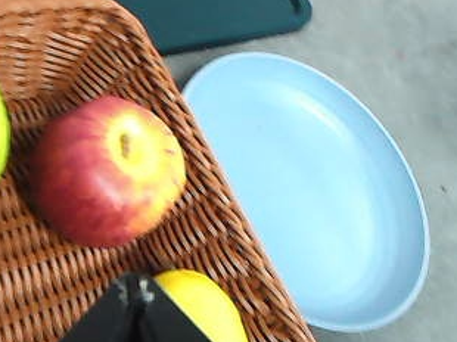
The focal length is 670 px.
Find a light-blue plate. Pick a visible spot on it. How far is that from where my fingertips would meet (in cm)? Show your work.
Where the fingertips would meet: pixel (134, 297), depth: about 13.3 cm
Light-blue plate: pixel (322, 182), depth: about 48.0 cm
Ahead = object depth - fingertip depth = 48.0 - 13.3 = 34.7 cm
Right of the fingertips: about 13.4 cm
Down from the fingertips: about -1.2 cm
Straight-line distance = sqrt(ahead^2 + right^2 + down^2) = sqrt(34.7^2 + 13.4^2 + (-1.2)^2) = 37.2 cm
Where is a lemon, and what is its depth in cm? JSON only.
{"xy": [193, 292], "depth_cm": 29.9}
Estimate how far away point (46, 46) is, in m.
0.38
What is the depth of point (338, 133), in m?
0.51
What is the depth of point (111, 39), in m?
0.38
